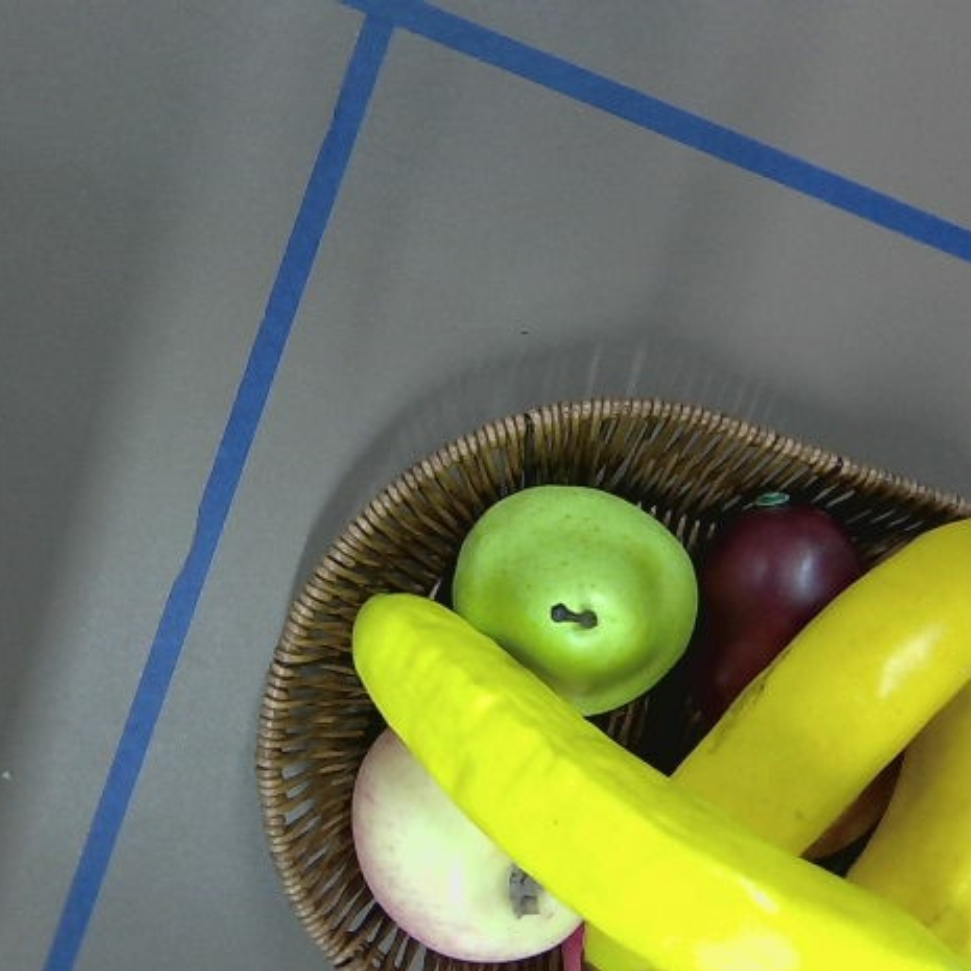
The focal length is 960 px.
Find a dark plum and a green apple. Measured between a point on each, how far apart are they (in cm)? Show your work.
Dark plum: pixel (777, 575), depth ≈ 29.5 cm
Green apple: pixel (577, 596), depth ≈ 27.6 cm
Offset in the image plane ≈ 6.5 cm
Depth offset = 29.5 - 27.6 = 1.9 cm
Straight-line distance = √(offset in the image plane² + depth offset²) = √(6.5² + 1.9²) = 6.8 cm
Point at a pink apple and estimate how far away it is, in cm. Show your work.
Position in the image: (443, 857)
Edge pixels: (356, 790), (523, 957)
Apparent size = √((523 - 356)² + (957 - 790)²) = 236 px
Real size ≈ 6.9 cm
Distance = focal length × real size / apparent size = 960 × 6.9 / 236 = 28.1 cm
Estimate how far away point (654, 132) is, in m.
0.327
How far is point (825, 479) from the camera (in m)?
0.310
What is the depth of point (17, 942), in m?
0.352
